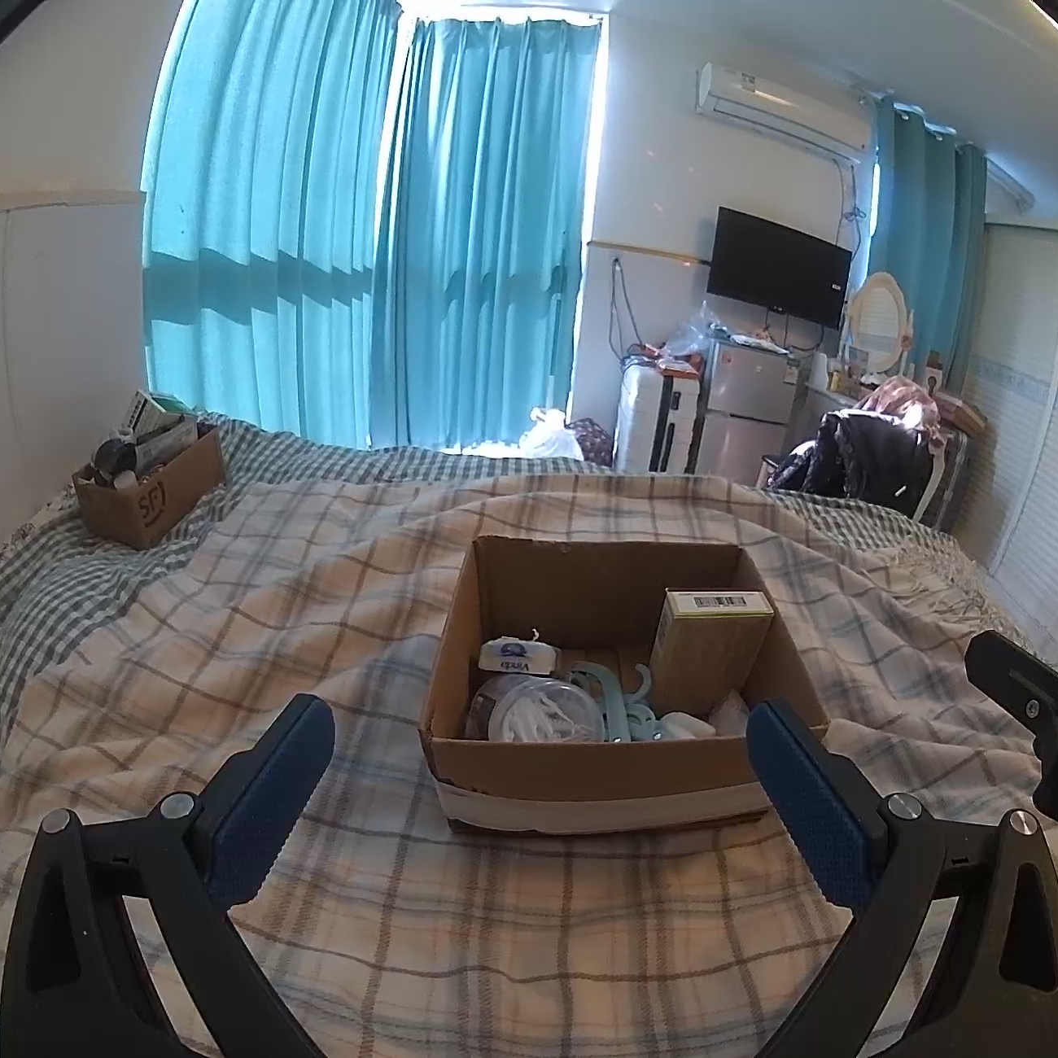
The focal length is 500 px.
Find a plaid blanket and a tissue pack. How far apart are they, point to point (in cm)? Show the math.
Plaid blanket: at (250, 652), depth ≈ 34.6 cm
Tissue pack: at (516, 657), depth ≈ 34.5 cm
Gap across the image ≈ 21.3 cm
Depth gap = 34.6 - 34.5 = 0.1 cm
Total distance = sqrt(gap across the image^2 + depth gap^2) = sqrt(21.3^2 + 0.1^2) = 21.3 cm
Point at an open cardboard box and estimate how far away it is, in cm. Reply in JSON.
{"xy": [600, 774], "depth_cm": 23.9}
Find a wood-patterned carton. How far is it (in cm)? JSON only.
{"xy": [710, 652], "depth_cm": 33.1}
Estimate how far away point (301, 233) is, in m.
1.241
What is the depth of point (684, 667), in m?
0.338
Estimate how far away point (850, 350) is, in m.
2.150
